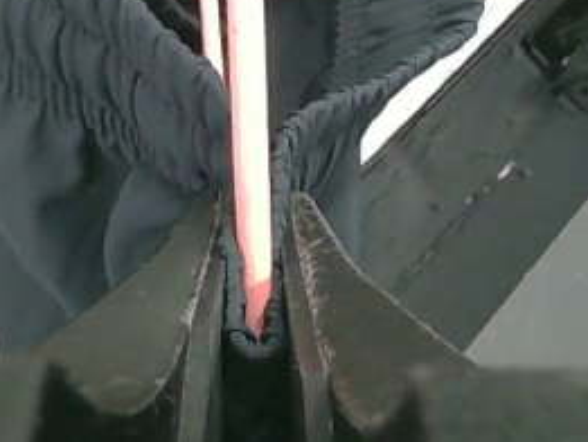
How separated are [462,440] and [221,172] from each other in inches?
4.10

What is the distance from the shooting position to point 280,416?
0.113 metres

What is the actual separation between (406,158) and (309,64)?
0.366m

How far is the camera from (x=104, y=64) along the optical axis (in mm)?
154

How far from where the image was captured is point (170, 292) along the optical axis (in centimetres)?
9.8

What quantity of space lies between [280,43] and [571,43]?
45.9 centimetres

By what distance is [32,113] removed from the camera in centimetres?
17.0

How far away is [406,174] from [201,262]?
0.456 metres

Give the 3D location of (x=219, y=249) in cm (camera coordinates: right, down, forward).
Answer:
(-1.0, 0.4, 11.8)

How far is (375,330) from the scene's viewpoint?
0.291 feet

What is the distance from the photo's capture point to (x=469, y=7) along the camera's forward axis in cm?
19.7

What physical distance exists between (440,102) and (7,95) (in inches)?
17.02

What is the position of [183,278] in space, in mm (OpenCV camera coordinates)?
(-13, 6, 102)

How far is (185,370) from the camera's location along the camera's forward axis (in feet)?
0.268

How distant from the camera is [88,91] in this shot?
159 mm

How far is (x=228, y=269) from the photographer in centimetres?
12.0

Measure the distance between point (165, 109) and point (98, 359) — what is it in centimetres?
7.4

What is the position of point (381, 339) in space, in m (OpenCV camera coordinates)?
(0.008, 0.011, 0.086)

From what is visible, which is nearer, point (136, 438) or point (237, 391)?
point (136, 438)
